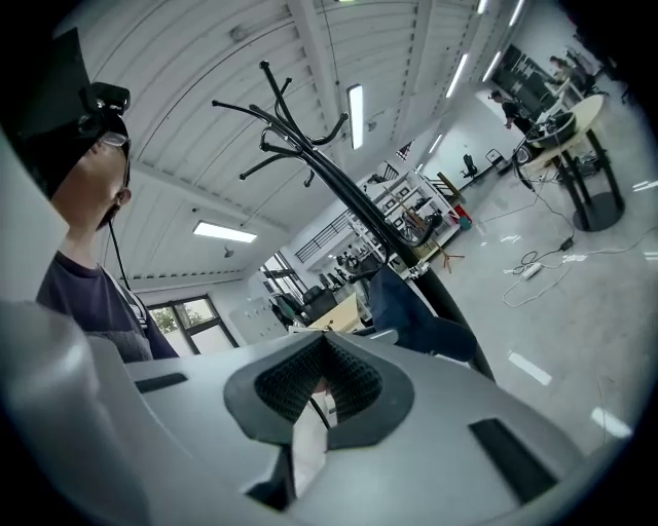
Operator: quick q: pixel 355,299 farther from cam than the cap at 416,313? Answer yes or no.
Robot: yes
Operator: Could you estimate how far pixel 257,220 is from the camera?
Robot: 2.79 m
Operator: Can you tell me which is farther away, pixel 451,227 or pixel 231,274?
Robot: pixel 231,274
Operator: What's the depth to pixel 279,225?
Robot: 3.75 m
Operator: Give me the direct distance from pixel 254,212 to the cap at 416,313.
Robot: 3.07 m
